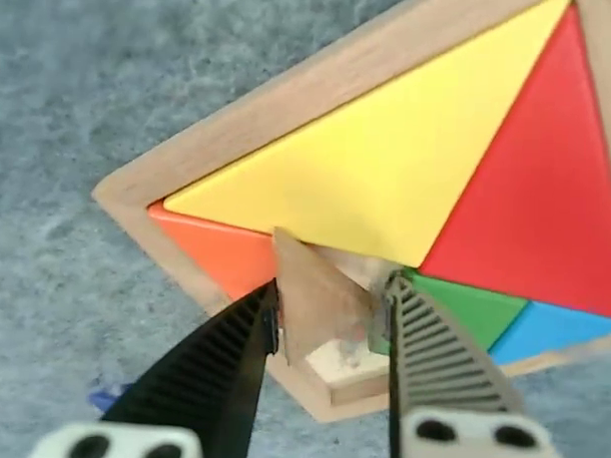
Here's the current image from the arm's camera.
Does the brown triangle at 316,311 lie farther from the camera than the tray at 281,110?

yes

what is distance of the point at 592,157 to the camera

The camera sees the point at 592,157 at a depth of 0.100m.

How much distance separates the camera from the point at 427,117?

The distance between the lens and the point at 427,117 is 0.096m.

Is the point at 233,320 located more distant from the camera compared to the point at 553,392?

no

Give the depth of the point at 220,99 relative to the camera.

Relative to the camera, the point at 220,99 sits at a depth of 0.105m.

Ranking the point at 130,354 and the point at 137,206 by distance from the camera, which comes out farther?

Of the two, the point at 130,354 and the point at 137,206, the farther is the point at 130,354.

